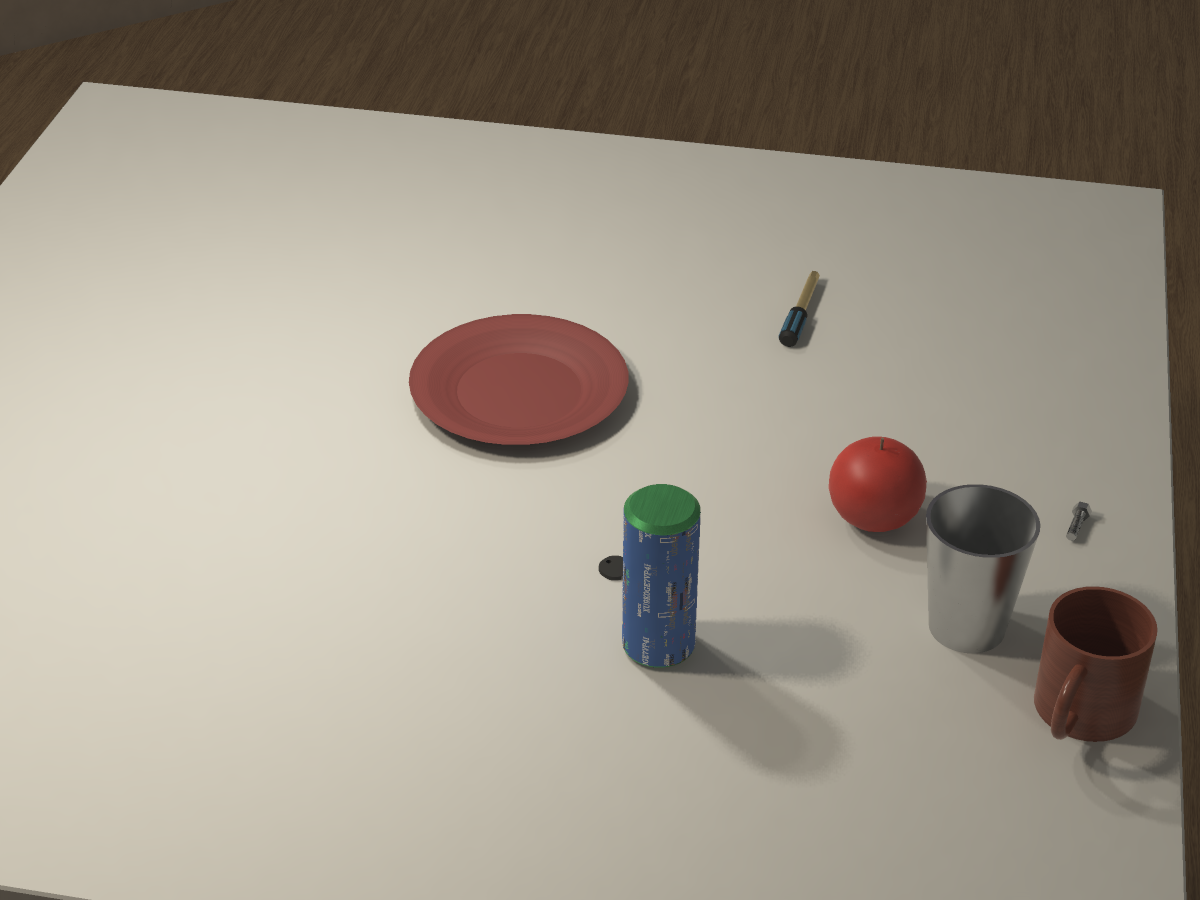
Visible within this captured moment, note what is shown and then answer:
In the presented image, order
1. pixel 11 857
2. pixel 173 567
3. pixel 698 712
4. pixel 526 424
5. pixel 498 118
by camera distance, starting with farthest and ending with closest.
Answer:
pixel 498 118 → pixel 526 424 → pixel 173 567 → pixel 698 712 → pixel 11 857

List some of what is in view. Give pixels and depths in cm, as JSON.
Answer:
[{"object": "bolt", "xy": [1078, 518], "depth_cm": 161.8}, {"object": "screwdriver", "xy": [798, 313], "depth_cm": 182.2}]

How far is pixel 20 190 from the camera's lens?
2.012 m

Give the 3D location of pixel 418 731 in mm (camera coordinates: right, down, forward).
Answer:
(-126, 196, 1453)

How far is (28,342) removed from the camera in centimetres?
181.5

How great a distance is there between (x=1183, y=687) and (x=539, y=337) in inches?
46.23

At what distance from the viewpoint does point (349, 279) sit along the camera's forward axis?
74.52 inches

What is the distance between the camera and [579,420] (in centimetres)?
170.9

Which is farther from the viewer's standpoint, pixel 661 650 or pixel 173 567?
pixel 173 567

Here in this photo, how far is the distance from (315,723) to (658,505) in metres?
0.284

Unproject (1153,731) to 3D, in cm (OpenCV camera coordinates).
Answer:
(38.5, 19.6, 145.5)

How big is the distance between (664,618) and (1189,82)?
2.675 metres

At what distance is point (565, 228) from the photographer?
1.961 metres

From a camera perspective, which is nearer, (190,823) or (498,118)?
(190,823)

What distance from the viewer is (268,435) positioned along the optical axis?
5.622 ft

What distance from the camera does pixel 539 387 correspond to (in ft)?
5.771

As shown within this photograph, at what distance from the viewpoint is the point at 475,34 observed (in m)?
3.948

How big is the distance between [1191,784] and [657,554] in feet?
4.169
